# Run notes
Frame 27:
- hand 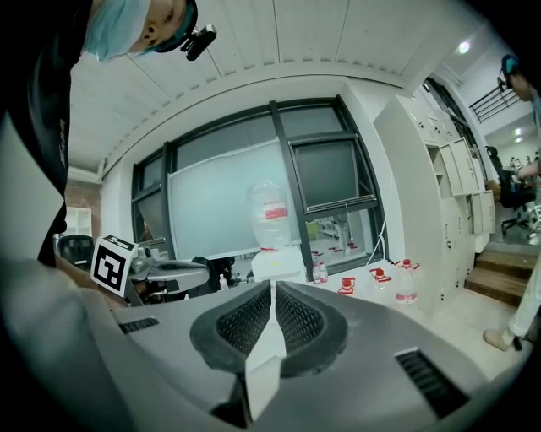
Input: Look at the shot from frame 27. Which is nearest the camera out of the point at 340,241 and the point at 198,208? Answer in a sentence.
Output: For the point at 340,241 versus the point at 198,208, closer to the camera is the point at 198,208.
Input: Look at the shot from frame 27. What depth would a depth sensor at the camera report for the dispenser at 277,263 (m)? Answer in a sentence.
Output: The dispenser at 277,263 sits 0.72 metres from the camera.
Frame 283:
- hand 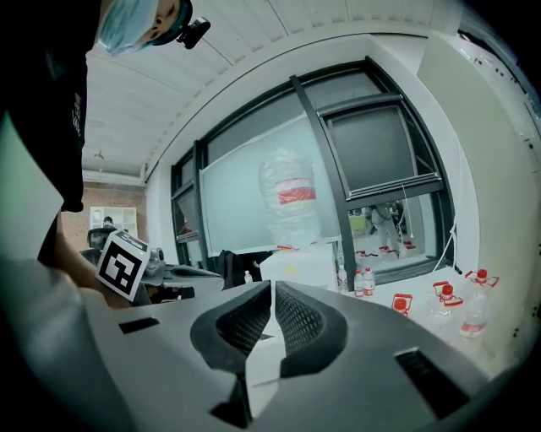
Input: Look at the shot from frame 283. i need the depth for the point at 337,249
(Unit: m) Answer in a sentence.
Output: Seen from the camera, the point at 337,249 lies at a depth of 1.00 metres.
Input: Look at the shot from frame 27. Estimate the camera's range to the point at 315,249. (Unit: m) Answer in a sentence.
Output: The estimated depth of the point at 315,249 from the camera is 1.76 metres.
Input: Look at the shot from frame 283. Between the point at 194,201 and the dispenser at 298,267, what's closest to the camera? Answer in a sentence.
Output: Of the point at 194,201 and the dispenser at 298,267, the shallower in depth is the dispenser at 298,267.
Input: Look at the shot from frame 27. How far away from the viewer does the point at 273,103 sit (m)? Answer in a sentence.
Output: Looking through the camera, the point at 273,103 is about 1.37 metres away.
